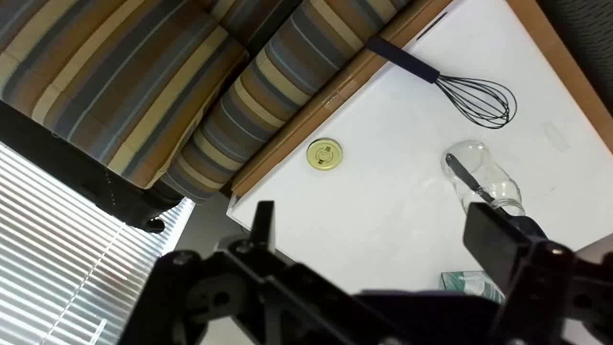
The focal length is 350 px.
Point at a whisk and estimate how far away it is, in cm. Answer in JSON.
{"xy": [484, 99], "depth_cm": 59.1}
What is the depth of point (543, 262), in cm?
10.6
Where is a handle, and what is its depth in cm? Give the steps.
Location: (377, 44)
Edge pixels: (368, 40), (436, 77)
Span in pixels = √((436 − 368)² + (77 − 40)²) = 77 px
Actual span ≈ 12.4 cm
Distance = focal length × actual span ÷ span in pixels = 350 × 12.4 ÷ 77 = 56.4 cm
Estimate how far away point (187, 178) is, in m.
0.78
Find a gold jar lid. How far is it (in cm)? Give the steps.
Location: (324, 152)
Edge pixels: (307, 154), (342, 154)
Span in pixels = 342 − 307 = 35 px
Actual span ≈ 6.5 cm
Distance = focal length × actual span ÷ span in pixels = 350 × 6.5 ÷ 35 = 65.0 cm
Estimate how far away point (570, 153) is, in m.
0.65
